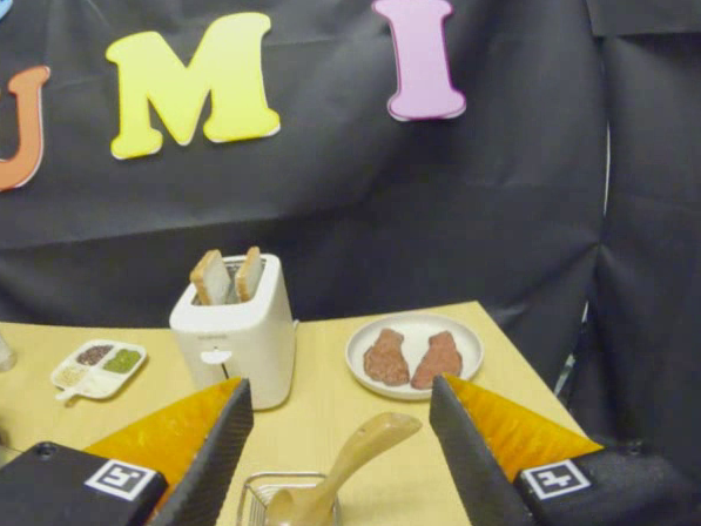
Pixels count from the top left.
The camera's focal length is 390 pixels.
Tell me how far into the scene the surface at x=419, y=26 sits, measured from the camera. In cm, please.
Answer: 62.3
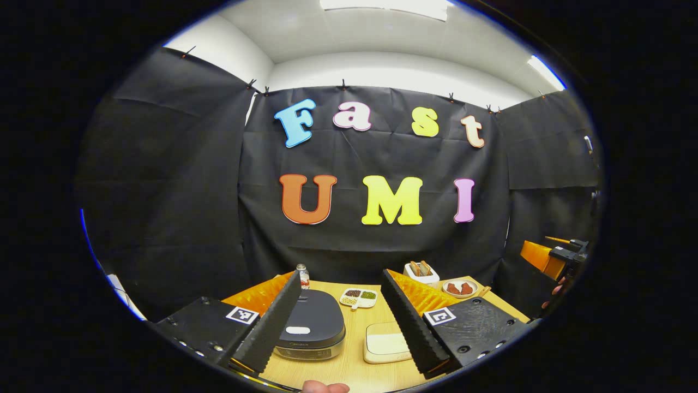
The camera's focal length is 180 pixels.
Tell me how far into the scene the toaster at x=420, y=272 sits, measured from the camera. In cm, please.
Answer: 61.6
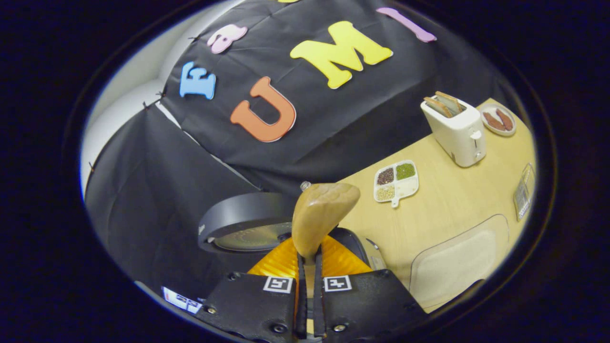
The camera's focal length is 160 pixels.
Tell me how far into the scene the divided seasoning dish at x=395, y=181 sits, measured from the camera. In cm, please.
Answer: 45.8
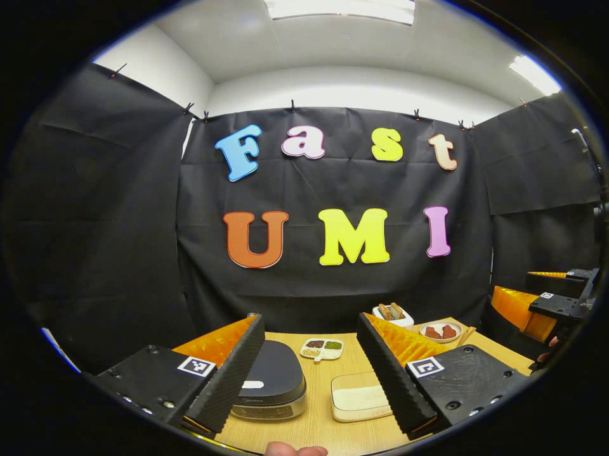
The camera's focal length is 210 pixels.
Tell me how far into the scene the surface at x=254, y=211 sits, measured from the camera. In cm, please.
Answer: 94.0
